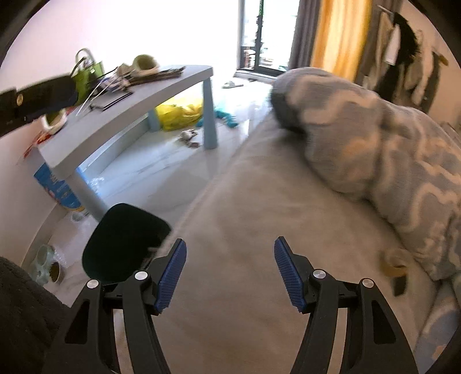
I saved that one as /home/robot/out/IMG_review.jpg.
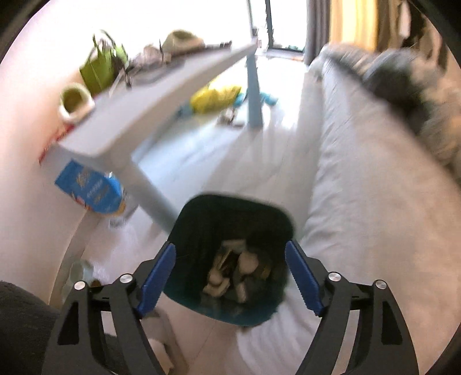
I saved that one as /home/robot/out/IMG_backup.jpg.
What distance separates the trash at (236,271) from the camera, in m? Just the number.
0.501
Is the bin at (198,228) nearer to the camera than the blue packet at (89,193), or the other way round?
bin
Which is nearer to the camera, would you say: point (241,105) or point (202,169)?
point (202,169)
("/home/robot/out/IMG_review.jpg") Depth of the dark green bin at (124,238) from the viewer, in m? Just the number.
0.354
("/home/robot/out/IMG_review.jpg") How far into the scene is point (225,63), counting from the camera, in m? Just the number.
1.595
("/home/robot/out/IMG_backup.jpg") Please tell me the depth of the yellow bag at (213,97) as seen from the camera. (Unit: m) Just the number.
0.929
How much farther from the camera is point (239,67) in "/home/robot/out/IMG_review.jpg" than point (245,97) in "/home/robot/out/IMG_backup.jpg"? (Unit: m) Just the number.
0.847
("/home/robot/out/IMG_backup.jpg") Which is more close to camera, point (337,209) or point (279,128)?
point (337,209)
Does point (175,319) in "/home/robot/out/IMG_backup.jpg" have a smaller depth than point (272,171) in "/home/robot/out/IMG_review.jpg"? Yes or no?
no
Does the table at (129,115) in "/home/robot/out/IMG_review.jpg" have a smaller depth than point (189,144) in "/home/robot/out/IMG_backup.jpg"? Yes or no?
yes
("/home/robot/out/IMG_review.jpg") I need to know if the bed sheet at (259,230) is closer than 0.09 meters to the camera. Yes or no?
no
